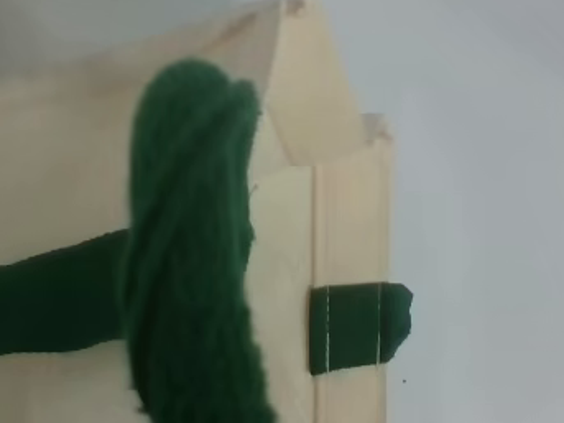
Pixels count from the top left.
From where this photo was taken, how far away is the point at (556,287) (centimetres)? ~49.1cm
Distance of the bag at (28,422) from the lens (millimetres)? ~405mm
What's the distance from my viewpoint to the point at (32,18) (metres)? ~0.455m
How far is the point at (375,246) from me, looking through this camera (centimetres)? ~46.1cm
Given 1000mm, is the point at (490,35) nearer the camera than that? yes
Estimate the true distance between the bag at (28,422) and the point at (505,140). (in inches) ~10.4in
